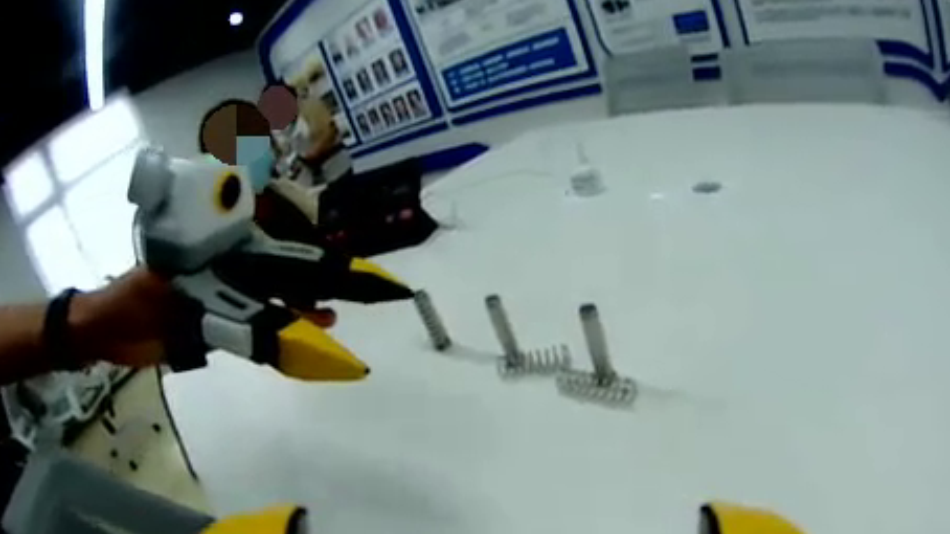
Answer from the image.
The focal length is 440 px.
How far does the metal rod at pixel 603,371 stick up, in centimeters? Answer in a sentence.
The metal rod at pixel 603,371 stands 5.5 cm high.
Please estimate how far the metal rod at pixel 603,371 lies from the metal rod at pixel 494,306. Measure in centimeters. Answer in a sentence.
The estimated distance from the metal rod at pixel 494,306 to the metal rod at pixel 603,371 is 8.8 cm.
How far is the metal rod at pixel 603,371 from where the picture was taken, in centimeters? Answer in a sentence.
The metal rod at pixel 603,371 sits 27.7 cm from the camera.
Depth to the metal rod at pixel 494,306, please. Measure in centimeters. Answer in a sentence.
The range from the camera to the metal rod at pixel 494,306 is 30.8 cm.
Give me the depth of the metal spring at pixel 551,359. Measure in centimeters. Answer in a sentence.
From where the picture was taken, the metal spring at pixel 551,359 is about 32.1 cm away.
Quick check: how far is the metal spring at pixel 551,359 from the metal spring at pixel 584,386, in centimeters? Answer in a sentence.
The real-world distance between the metal spring at pixel 551,359 and the metal spring at pixel 584,386 is approximately 4.4 cm.
